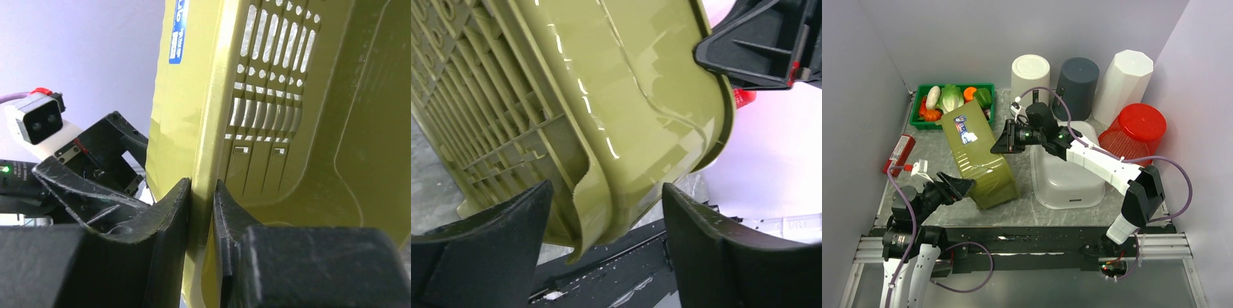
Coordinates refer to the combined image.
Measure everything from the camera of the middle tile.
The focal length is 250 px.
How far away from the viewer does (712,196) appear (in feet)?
2.867

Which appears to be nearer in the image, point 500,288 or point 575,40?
point 500,288

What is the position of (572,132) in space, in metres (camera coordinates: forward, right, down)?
(0.121, -0.020, -0.011)

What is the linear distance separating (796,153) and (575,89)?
810mm

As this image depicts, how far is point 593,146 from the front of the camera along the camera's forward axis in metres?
0.120

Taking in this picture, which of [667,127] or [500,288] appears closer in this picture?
[500,288]

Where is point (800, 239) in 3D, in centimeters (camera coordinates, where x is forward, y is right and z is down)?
(44.5, 33.2, 15.1)

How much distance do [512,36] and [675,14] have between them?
0.113 metres

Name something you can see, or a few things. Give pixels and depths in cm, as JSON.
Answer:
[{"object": "olive container", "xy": [630, 96], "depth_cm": 13.2}]

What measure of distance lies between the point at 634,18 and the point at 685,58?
5.1 cm

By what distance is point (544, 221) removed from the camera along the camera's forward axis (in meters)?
0.132

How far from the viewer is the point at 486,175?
216 mm

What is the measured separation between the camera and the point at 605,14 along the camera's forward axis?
0.127 metres

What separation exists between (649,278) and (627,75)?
465mm

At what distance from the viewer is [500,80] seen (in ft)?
0.462

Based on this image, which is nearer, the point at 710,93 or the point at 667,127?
the point at 667,127

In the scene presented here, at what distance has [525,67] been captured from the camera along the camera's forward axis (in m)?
0.117

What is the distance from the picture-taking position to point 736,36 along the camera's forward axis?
0.191 metres
